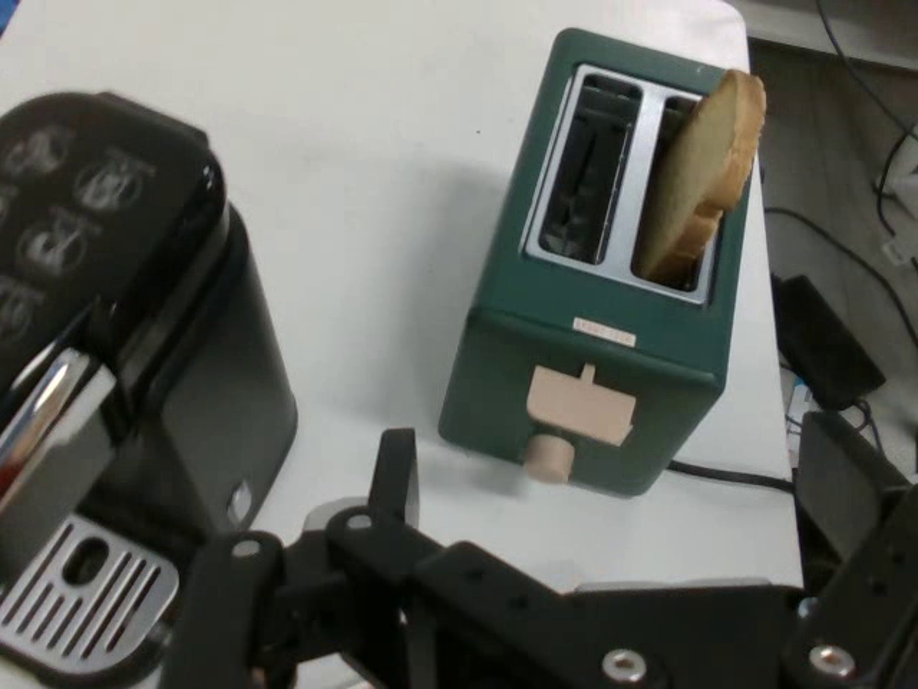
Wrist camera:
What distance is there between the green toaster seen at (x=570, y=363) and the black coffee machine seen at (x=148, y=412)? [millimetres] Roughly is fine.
approximately 195 millimetres
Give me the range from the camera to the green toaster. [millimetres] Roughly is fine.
approximately 418 millimetres
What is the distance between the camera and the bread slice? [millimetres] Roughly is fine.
approximately 442 millimetres
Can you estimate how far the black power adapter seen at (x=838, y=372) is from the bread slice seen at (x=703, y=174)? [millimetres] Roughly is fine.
approximately 887 millimetres
